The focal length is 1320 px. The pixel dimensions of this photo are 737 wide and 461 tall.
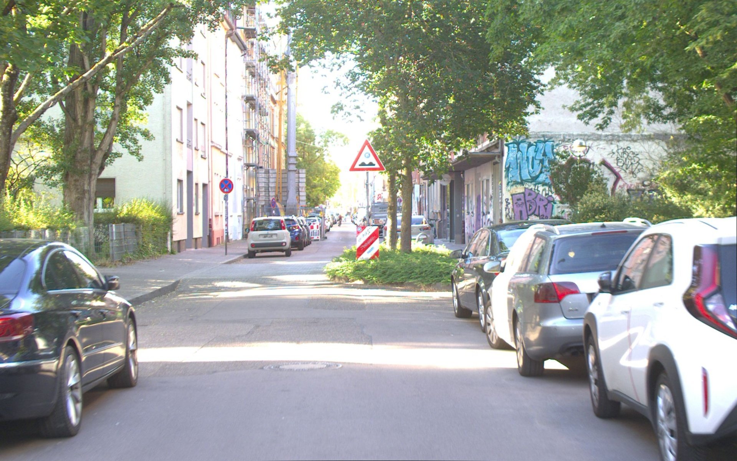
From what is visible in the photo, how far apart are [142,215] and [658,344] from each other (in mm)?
34322

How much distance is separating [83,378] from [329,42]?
20.5m

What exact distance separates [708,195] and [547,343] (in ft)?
51.1

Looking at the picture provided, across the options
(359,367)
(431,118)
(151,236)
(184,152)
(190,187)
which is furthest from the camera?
(190,187)

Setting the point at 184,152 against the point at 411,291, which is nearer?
the point at 411,291

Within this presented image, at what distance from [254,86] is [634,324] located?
7041 cm

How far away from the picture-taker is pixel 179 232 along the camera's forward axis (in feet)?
155

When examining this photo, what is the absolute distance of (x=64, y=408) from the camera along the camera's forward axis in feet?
29.0

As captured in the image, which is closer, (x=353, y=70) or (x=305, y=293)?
(x=305, y=293)

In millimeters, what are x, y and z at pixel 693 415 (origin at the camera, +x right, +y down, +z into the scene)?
(1800, 1033, 7221)

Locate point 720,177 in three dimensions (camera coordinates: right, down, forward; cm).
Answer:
(721, -98, 2680)

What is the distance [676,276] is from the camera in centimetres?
782

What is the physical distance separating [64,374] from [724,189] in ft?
55.2

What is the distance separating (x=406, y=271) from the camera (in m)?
28.6

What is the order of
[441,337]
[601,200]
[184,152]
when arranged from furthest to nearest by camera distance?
[184,152] > [601,200] > [441,337]

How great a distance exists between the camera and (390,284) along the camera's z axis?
28.4m

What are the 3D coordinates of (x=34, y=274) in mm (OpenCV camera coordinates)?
(-2312, 336, 9166)

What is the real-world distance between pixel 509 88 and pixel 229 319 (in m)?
12.8

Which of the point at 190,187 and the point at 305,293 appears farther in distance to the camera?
the point at 190,187

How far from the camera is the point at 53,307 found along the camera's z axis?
9007 mm

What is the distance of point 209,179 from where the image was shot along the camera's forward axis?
185 ft

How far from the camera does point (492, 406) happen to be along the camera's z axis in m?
10.6

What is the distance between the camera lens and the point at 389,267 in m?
29.3
